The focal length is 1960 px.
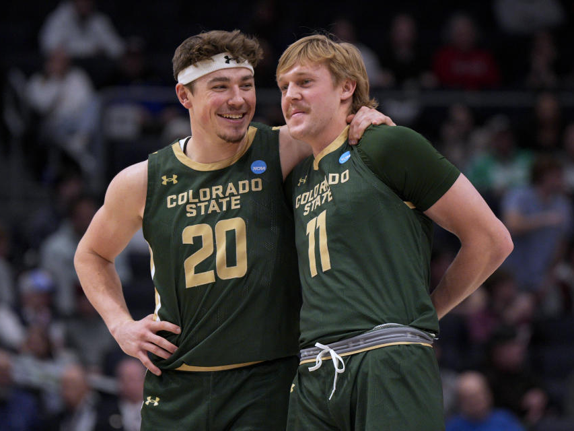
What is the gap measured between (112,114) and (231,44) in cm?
1300

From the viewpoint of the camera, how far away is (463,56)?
2454 cm

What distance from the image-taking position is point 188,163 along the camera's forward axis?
9.30 m

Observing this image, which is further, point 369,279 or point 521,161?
point 521,161

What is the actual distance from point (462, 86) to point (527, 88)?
4.24ft

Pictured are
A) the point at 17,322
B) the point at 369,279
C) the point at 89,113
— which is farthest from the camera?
the point at 89,113

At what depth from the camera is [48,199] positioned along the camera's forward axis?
76.5ft

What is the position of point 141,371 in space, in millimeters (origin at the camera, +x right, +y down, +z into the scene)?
(-1229, 1318, 16581)

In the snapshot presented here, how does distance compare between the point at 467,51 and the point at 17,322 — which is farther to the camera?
the point at 467,51

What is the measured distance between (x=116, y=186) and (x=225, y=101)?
73cm

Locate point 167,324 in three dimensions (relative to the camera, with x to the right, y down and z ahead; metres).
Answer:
(-0.55, 0.50, 8.99)

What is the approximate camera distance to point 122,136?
21856mm

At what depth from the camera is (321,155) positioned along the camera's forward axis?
8.55m

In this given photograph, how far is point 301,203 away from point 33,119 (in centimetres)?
1488

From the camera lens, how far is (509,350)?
17144 millimetres

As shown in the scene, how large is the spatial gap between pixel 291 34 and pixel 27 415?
8504 millimetres

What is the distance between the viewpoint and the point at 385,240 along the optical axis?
7.89m

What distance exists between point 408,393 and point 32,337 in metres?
10.9

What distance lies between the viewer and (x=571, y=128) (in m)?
21.7

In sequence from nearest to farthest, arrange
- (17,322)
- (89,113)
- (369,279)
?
(369,279) < (17,322) < (89,113)

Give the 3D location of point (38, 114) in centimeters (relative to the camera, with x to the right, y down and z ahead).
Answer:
(-293, -118, 2307)

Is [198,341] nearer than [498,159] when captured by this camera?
Yes

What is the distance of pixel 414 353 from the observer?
25.2 ft
